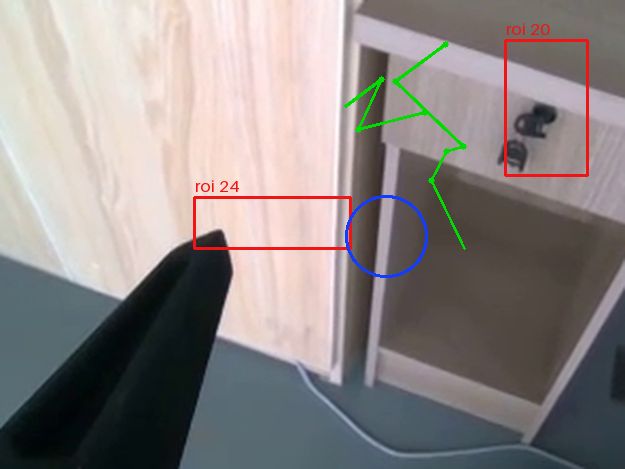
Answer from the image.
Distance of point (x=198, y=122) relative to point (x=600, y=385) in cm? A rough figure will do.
distance from point (x=600, y=385) to point (x=198, y=122) is roughly 76 centimeters
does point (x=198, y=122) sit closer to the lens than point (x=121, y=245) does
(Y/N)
Y.
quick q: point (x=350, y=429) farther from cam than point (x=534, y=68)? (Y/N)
Y.
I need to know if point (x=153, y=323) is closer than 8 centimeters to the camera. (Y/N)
N.
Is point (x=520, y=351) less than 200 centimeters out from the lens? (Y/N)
Y.
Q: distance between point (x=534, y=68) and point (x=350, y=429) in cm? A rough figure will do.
The distance separating point (x=534, y=68) and point (x=350, y=429) is roughly 68 centimeters.
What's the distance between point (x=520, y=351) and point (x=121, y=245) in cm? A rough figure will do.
The real-world distance between point (x=520, y=351) and point (x=121, y=245) is approximately 58 centimeters.
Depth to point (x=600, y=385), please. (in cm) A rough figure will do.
Judging by eye, point (x=600, y=385) is 107 centimeters from the camera.
